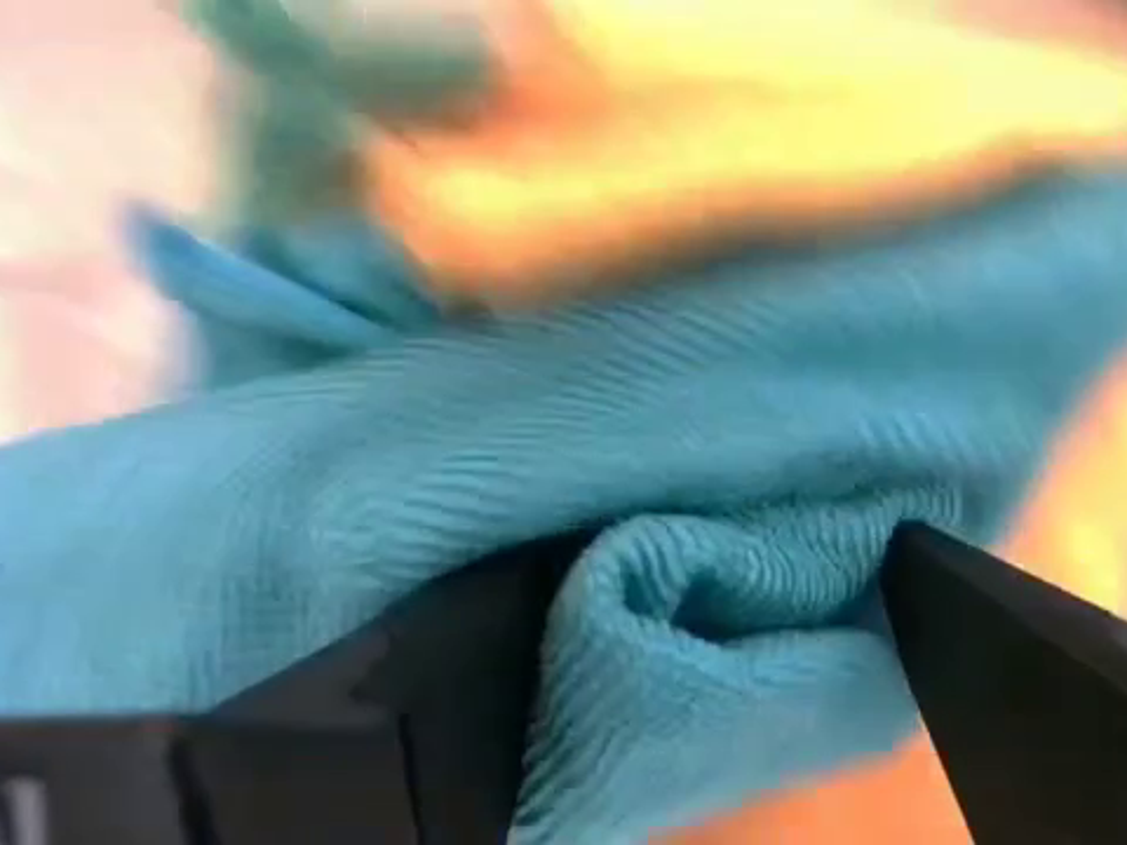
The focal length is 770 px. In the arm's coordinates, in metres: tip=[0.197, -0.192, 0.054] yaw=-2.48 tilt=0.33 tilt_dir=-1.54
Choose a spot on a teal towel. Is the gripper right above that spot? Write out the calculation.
Teal towel: at (691, 376)
Going straight down, the gripper lands at: (742, 553)
Offset right in the picture ≈ -0.007 m
Offset up in the picture ≈ 0.025 m
Picture right, in the arm's axes = (cos(yaw), sin(yaw)) = (cos(-2.48), sin(-2.48)) = (-0.789, -0.614)
Picture up, in the arm's axes = (-sin(yaw), cos(yaw)) = (0.614, -0.789)
Move = offset right × picture right + offset up × picture up = -0.007 × (-0.789, -0.614) + 0.025 × (0.614, -0.789) = (0.021, -0.015) m
Goal = tip + move = (0.197, -0.192) + (0.021, -0.015) = (0.218, -0.207) m
Distance to move = √(0.021² + (-0.015)²) = 0.026 m
Lined up (within 0.02 m)? 0.026 ≥ 0.02, so no
